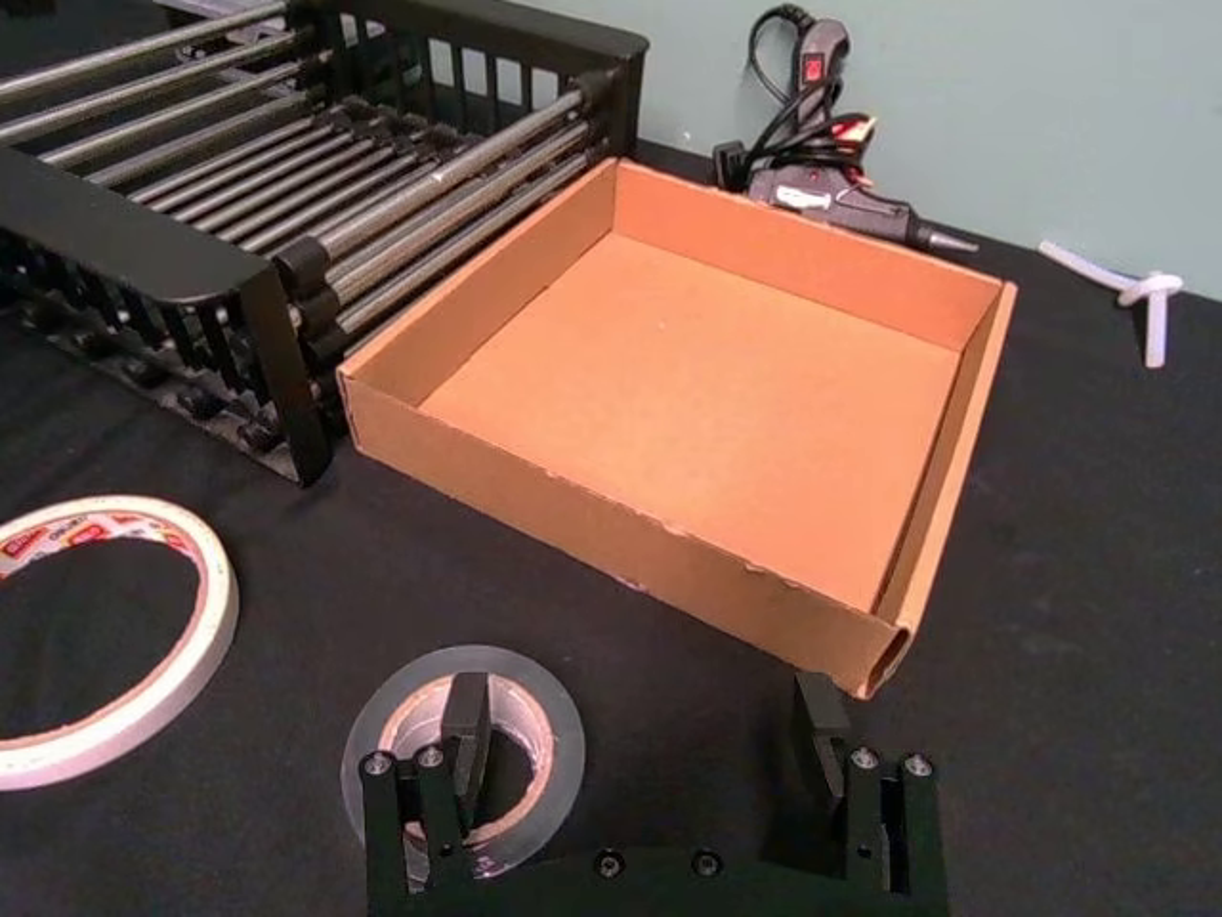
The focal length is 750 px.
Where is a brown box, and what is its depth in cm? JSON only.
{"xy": [715, 392], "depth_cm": 31.8}
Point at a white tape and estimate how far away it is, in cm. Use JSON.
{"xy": [65, 753], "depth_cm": 19.3}
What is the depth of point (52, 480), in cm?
26.7
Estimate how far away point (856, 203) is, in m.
0.39
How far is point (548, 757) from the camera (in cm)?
19.2
